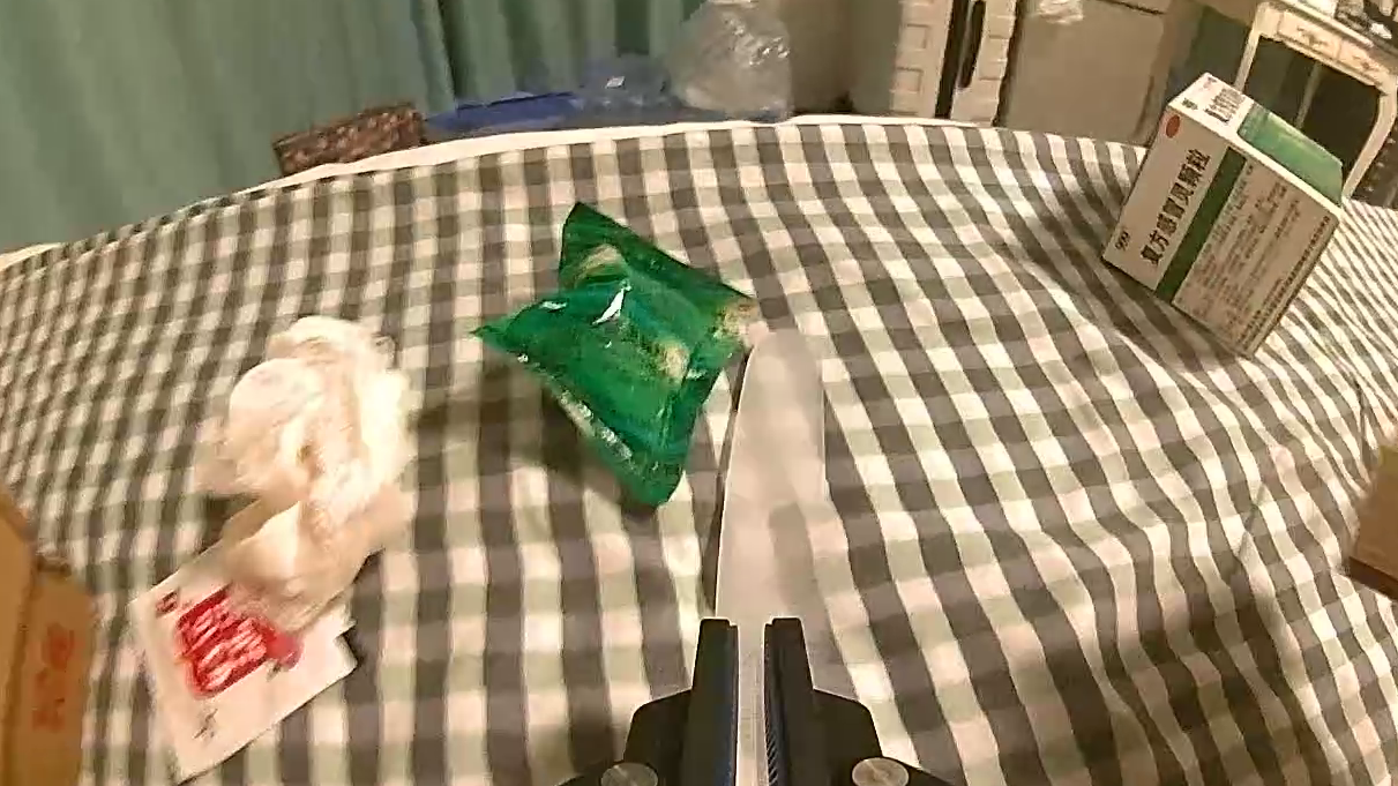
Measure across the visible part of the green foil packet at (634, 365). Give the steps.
Actual span ~ 5.3 cm
Edge pixels: (529, 305), (703, 404)
Span in pixels = sqrt((703 - 529)**2 + (404 - 305)**2) = 200 px
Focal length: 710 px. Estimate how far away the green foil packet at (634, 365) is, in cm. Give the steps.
Distance = focal length * actual span / span in pixels = 710 * 5.3 / 200 = 18.8 cm
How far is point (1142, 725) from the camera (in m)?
0.14
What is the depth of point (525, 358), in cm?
16.8
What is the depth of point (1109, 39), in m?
1.20
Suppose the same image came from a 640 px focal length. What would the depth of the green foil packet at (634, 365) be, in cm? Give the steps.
Distance = focal length * actual span / span in pixels = 640 * 5.3 / 200 = 17.0 cm
